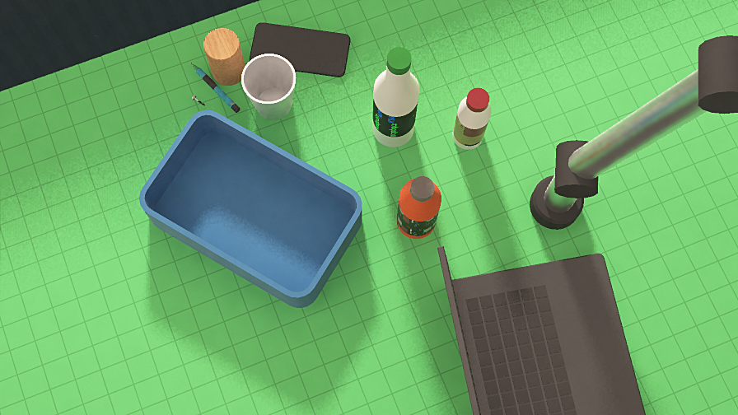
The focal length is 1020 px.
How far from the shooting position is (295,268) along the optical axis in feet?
4.589

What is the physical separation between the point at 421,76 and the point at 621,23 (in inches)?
12.33

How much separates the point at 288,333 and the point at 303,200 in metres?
0.188

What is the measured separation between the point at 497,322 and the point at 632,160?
0.313 m

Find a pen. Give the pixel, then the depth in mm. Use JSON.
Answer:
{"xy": [217, 89], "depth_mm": 1469}

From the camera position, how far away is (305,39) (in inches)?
58.87

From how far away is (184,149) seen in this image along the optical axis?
141.4 centimetres

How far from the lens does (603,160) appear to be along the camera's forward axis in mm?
1194

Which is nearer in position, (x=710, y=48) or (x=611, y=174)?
(x=710, y=48)

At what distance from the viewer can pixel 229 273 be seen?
1.399 metres

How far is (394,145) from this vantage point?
144.8 centimetres

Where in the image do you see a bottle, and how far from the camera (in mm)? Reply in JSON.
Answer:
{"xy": [418, 207], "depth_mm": 1305}

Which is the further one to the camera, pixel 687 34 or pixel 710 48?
pixel 687 34

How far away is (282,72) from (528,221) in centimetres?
40.4

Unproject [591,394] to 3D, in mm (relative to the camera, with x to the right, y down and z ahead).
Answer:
(295, 248, 1343)

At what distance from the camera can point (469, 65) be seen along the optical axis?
1.494 metres

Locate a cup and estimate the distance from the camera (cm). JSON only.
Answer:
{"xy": [269, 85], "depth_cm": 146.9}

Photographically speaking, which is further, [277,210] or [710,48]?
[277,210]

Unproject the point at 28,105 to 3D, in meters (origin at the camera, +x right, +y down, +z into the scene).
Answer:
(-0.493, -0.147, 1.469)

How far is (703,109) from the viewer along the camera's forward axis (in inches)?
39.52
